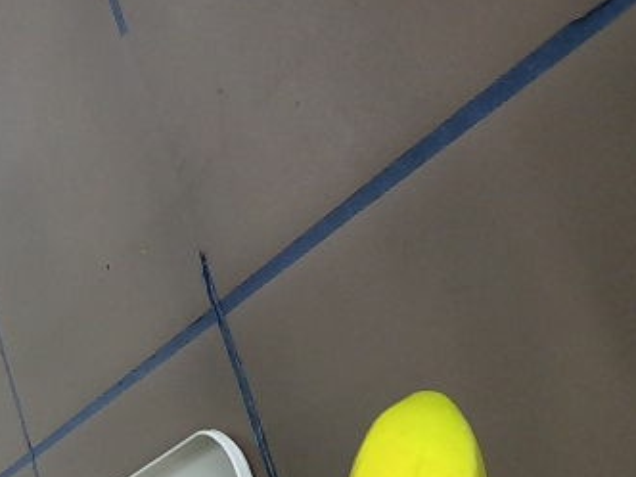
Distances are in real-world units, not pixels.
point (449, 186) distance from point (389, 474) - 246 mm
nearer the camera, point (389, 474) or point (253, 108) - Point (389, 474)
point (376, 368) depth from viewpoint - 446 mm
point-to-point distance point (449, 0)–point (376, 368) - 176 mm
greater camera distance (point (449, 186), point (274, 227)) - Point (274, 227)
